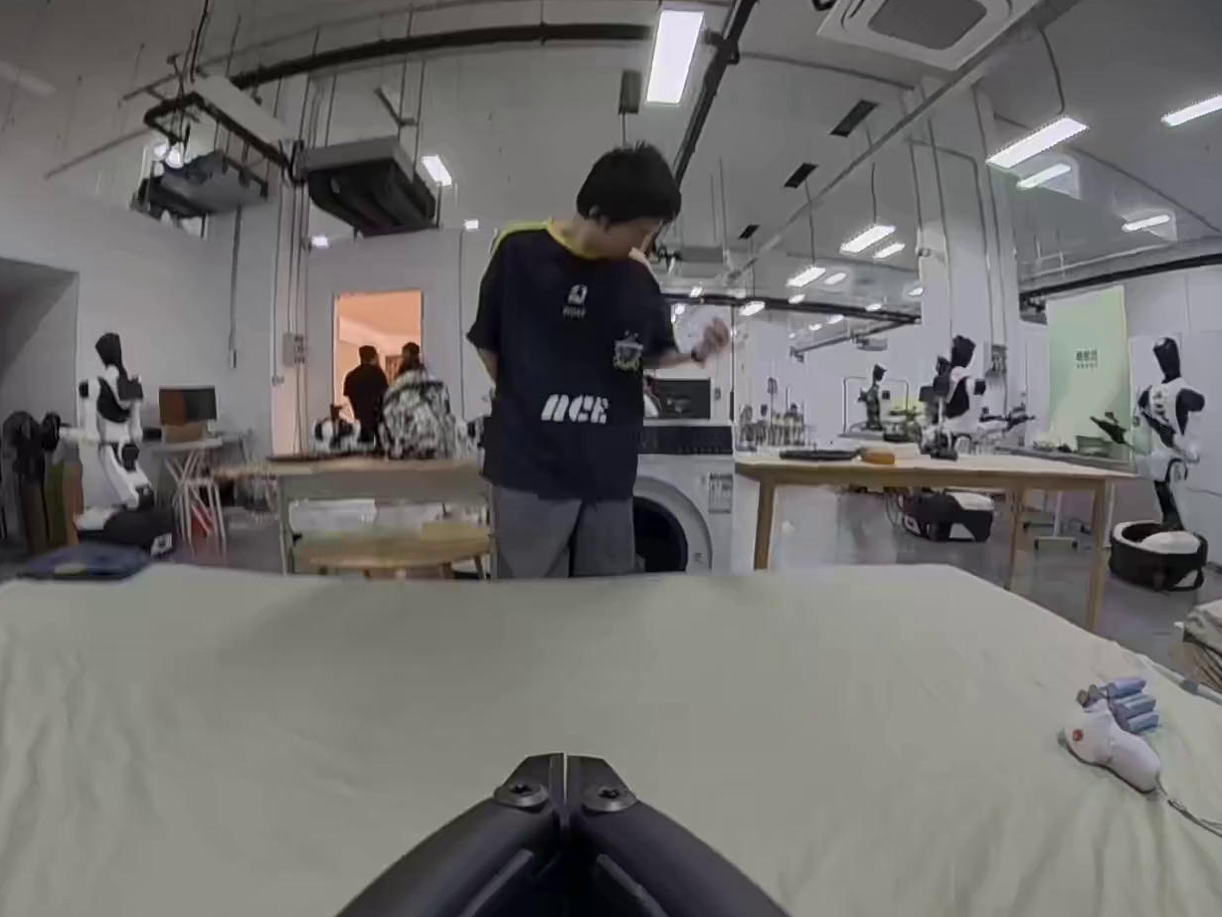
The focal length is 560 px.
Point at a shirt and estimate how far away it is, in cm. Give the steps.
Position in the image: (574, 329)
Edge pixels: (468, 338), (643, 390)
Apparent span = sqrt((643 - 468)**2 + (390 - 338)**2) = 183 px
Real span ~ 44.9 cm
Distance = focal length * real span / apparent span = 560 * 44.9 / 183 = 137.4 cm
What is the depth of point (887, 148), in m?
5.382
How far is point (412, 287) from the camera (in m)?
6.046
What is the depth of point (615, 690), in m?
0.600
